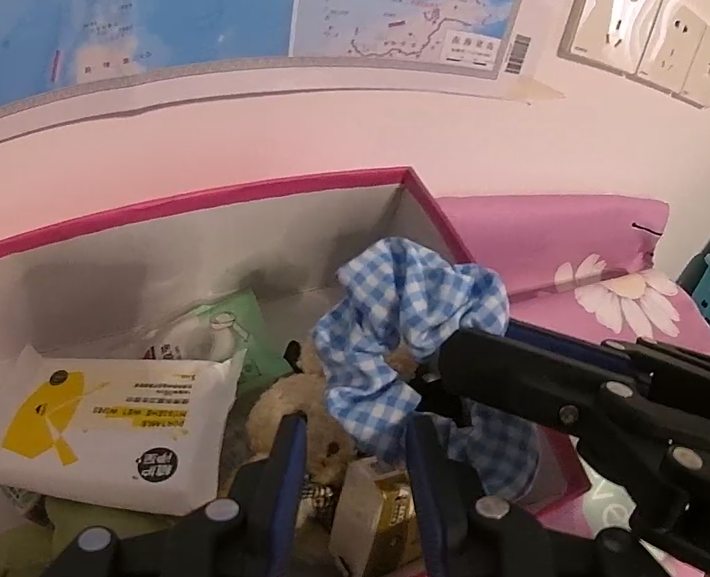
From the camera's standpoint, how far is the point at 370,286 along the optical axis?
0.391 feet

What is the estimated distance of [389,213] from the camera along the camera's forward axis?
23.4 centimetres

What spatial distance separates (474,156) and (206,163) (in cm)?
17.8

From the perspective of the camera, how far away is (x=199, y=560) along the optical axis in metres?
0.06

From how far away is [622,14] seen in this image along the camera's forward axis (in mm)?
208

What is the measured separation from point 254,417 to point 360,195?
12.3 cm

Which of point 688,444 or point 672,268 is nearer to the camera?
point 688,444

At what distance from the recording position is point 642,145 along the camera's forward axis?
1.073 ft

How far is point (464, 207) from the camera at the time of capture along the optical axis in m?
0.29

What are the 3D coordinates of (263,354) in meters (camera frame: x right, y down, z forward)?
(-0.043, 0.031, 0.196)

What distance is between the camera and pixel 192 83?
181 mm

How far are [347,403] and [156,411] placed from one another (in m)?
0.09

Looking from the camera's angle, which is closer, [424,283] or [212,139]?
[424,283]

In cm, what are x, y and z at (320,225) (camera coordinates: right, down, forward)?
(-1.8, -3.3, 22.3)

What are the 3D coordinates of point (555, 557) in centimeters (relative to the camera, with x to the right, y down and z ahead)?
(3.8, 5.0, 6.1)

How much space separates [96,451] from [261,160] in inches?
6.78

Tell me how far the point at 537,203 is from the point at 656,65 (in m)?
0.17

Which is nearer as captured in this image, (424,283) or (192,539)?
(192,539)

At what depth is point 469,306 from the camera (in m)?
0.11

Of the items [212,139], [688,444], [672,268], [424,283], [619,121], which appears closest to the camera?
[688,444]

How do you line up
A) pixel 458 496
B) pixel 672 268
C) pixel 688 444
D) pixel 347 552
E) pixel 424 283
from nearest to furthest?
pixel 688 444
pixel 458 496
pixel 424 283
pixel 347 552
pixel 672 268

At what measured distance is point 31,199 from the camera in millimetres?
183

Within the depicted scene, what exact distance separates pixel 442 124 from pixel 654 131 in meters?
0.25
